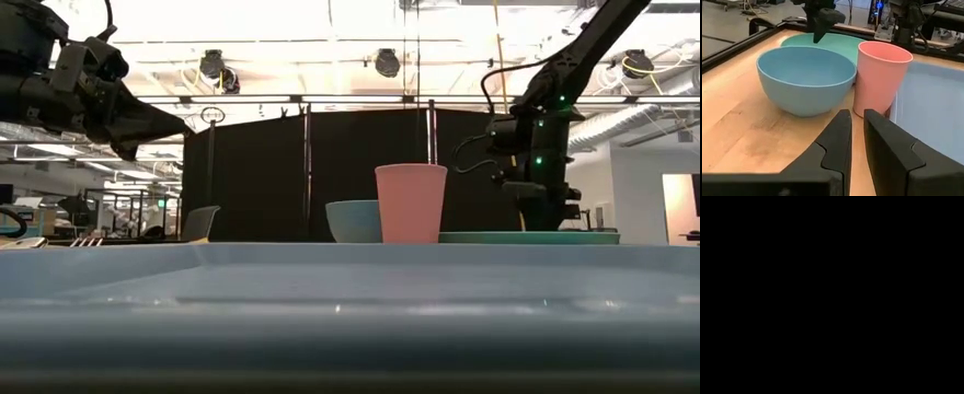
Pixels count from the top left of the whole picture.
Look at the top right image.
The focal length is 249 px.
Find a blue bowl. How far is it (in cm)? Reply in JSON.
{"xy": [805, 79], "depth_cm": 44.3}
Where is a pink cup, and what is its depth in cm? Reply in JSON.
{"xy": [883, 75], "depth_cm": 35.4}
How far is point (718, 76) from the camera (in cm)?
46.8
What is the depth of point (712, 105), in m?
0.382
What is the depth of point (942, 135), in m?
0.383
